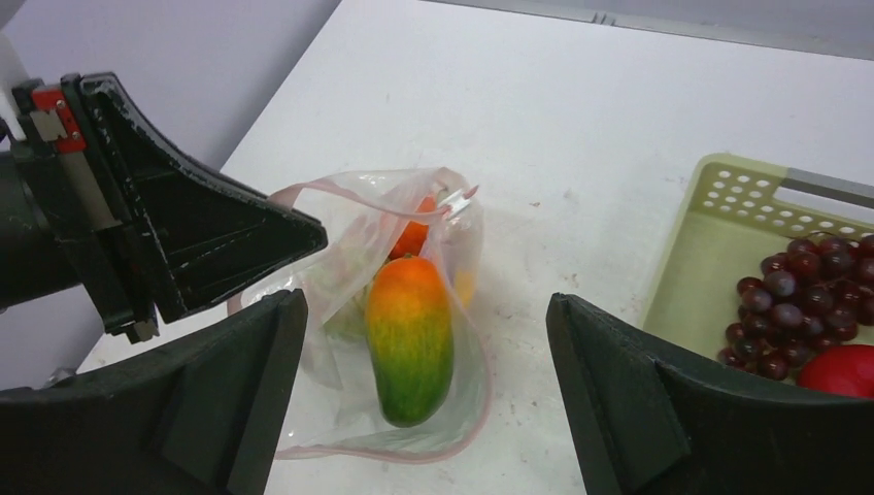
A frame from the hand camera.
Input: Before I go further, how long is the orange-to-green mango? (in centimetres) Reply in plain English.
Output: around 11.8 centimeters
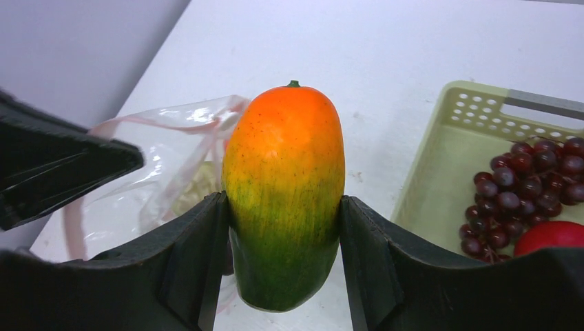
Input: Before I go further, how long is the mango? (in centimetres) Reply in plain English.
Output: around 10.6 centimeters
